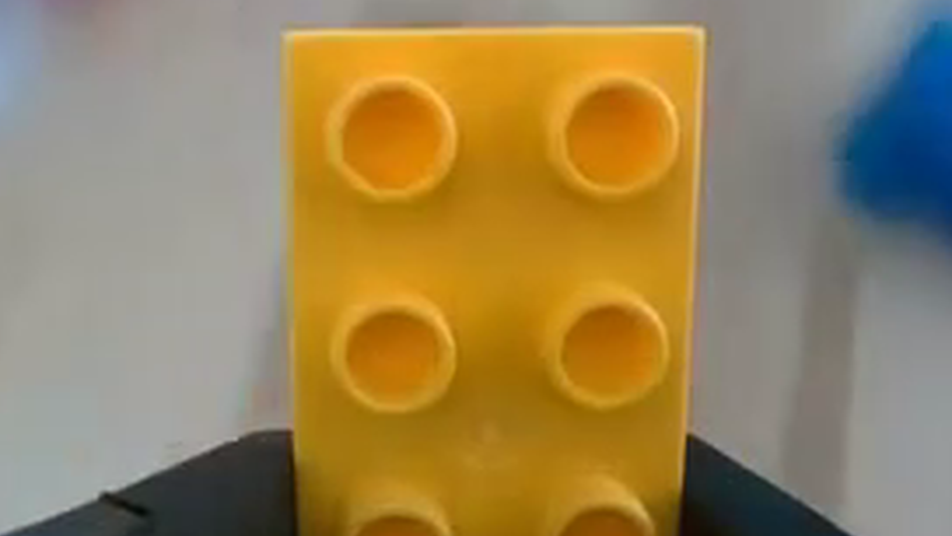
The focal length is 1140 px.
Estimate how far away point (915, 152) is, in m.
0.19
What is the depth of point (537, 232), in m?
0.09
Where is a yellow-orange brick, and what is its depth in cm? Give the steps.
Pixel: (495, 145)
Endpoints: (295, 406), (684, 406)
Size in the image = 684 - 295 = 389 px
True size: about 3.2 cm
Distance from the camera = focal length * true size / size in the image = 1140 * 3.2 / 389 = 9.4 cm
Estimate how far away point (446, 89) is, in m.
0.09
